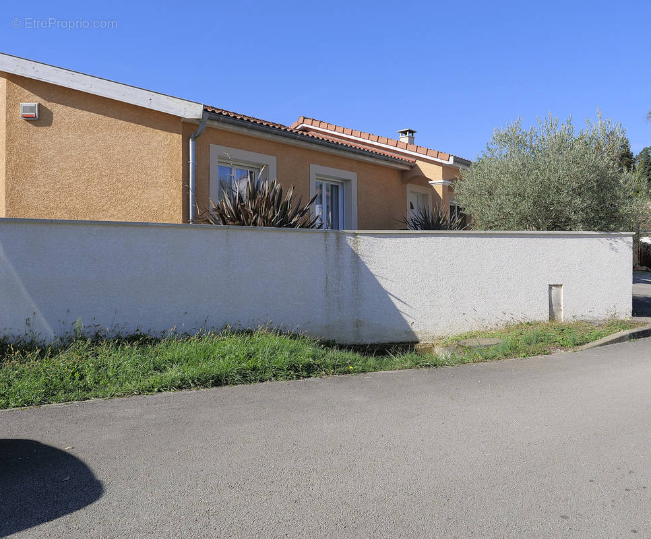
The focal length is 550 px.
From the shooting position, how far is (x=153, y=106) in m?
9.39

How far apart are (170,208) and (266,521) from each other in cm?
743

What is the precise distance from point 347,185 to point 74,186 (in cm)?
609

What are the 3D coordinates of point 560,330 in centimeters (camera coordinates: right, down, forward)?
(386, 100, 910)

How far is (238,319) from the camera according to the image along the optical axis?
26.1ft

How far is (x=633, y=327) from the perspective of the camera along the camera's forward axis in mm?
9383

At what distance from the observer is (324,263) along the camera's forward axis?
8.66m

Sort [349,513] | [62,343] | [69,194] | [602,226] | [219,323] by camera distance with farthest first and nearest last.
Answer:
[602,226], [69,194], [219,323], [62,343], [349,513]

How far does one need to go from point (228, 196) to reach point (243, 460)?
6.70m

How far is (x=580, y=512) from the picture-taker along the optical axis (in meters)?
3.07

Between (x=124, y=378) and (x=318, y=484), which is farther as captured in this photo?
(x=124, y=378)

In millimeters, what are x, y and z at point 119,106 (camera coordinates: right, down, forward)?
(-3538, -2797, 9508)

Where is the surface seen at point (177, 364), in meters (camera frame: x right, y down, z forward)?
(-1.67, 1.08, 6.24)

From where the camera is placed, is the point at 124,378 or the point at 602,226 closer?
the point at 124,378

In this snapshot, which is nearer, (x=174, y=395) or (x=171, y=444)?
(x=171, y=444)

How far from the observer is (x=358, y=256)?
8.82 m

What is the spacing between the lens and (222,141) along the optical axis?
1043 cm

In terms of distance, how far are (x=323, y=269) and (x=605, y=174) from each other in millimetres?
6056

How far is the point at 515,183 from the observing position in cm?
1078

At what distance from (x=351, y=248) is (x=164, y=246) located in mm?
2905

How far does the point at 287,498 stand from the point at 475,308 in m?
6.81

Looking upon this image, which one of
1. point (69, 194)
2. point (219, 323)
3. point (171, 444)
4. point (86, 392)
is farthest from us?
point (69, 194)

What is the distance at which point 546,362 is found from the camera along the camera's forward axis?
733 centimetres
